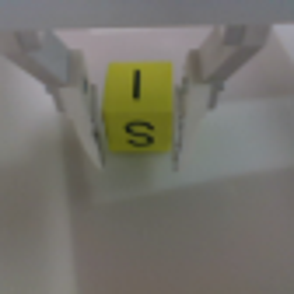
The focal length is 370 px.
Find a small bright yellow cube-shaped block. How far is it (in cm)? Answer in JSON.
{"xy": [138, 117], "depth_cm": 17.2}
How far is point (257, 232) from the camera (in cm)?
17.4
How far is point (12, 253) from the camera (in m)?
0.162
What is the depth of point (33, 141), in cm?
19.7
